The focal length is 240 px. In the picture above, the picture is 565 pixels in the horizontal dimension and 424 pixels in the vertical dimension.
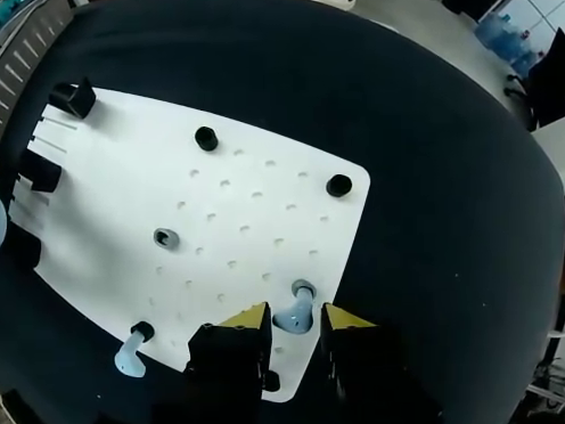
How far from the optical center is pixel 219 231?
0.424ft

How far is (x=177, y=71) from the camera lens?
15.0 centimetres

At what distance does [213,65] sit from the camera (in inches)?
5.98

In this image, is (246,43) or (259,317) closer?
(259,317)

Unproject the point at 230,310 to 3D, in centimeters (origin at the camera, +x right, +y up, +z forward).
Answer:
(-2.9, -5.5, 12.4)

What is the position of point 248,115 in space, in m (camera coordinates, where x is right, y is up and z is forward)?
(-0.023, 0.063, 0.148)

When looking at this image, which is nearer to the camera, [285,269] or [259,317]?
[259,317]

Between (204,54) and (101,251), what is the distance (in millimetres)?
161

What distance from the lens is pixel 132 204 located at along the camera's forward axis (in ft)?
0.417

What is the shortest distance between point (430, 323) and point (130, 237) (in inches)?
8.32

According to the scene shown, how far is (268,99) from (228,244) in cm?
9.8

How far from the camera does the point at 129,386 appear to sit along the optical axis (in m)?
0.117

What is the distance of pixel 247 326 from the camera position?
8.1 centimetres

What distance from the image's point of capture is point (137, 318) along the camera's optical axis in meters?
0.118

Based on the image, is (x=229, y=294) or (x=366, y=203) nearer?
(x=229, y=294)

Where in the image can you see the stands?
(70,99)

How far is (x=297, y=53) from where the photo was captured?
159 mm

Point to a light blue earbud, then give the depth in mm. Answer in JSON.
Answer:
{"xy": [294, 308], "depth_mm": 94}
